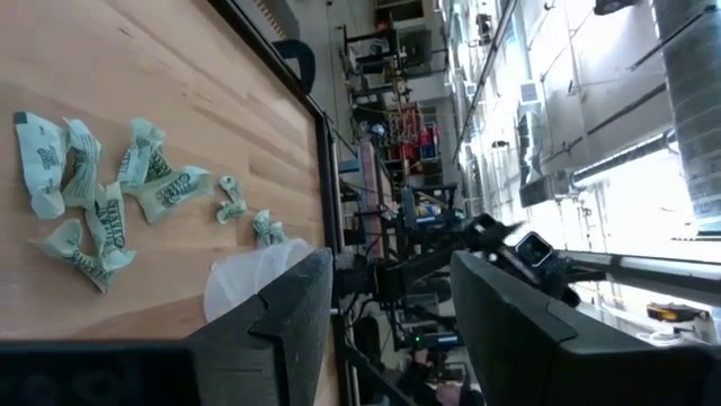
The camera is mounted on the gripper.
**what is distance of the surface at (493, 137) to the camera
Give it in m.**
Roughly 4.55 m.

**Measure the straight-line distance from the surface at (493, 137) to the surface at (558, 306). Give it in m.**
approx 4.84 m

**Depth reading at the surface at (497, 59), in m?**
Roughly 4.51 m from the viewpoint.

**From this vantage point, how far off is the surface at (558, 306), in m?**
It's 0.07 m away.

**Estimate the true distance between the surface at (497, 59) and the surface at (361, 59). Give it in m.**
1.71 m or so.

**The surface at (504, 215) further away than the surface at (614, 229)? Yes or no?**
yes

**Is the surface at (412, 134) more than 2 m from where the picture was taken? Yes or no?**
yes

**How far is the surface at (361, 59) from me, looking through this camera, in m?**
I'd say 4.74 m.

